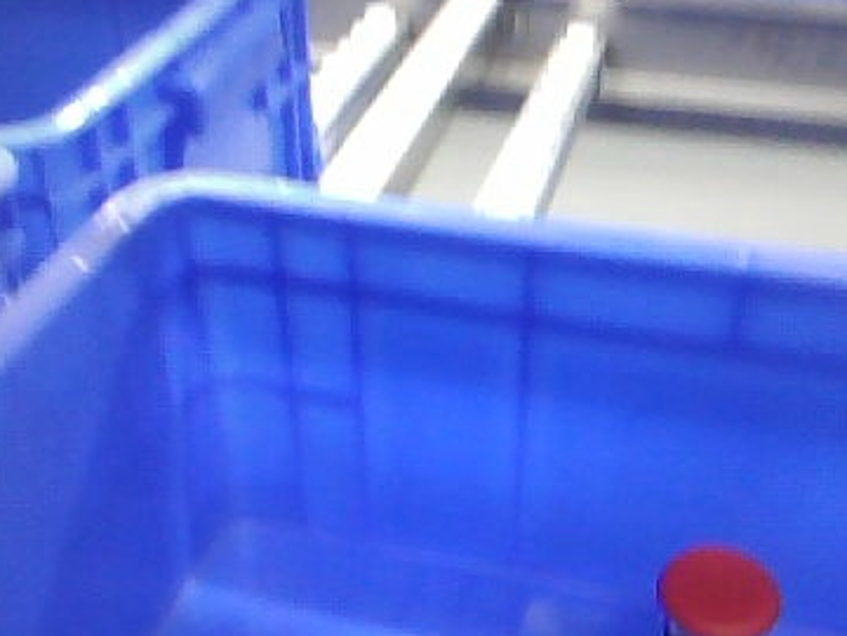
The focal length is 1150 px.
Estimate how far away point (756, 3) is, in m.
0.847
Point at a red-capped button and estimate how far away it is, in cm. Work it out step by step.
Position in the image: (718, 590)
Endpoints: (659, 594), (779, 594)
Span in pixels = 779 - 659 = 120 px
Physical span ≈ 3.6 cm
Distance = focal length × physical span / span in pixels = 1150 × 3.6 / 120 = 34.5 cm
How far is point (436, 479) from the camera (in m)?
0.441
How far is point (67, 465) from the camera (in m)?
0.360
